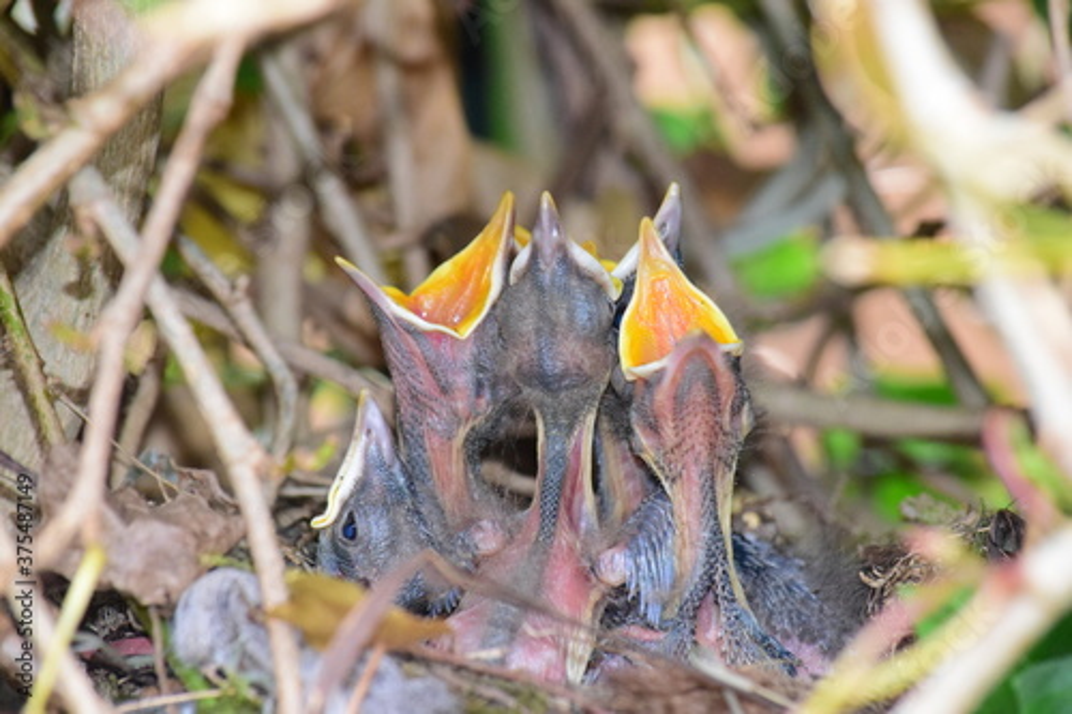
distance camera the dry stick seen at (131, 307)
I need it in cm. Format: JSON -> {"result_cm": 38.4}
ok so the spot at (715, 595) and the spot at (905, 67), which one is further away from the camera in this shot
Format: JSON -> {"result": "spot at (715, 595)"}
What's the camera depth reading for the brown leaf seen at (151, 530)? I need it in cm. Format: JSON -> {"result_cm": 44.8}
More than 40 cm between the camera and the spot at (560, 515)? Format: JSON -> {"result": true}
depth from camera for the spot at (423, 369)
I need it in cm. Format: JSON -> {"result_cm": 50.7}
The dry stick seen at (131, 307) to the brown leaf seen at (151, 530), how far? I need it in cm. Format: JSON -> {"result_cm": 8.0}
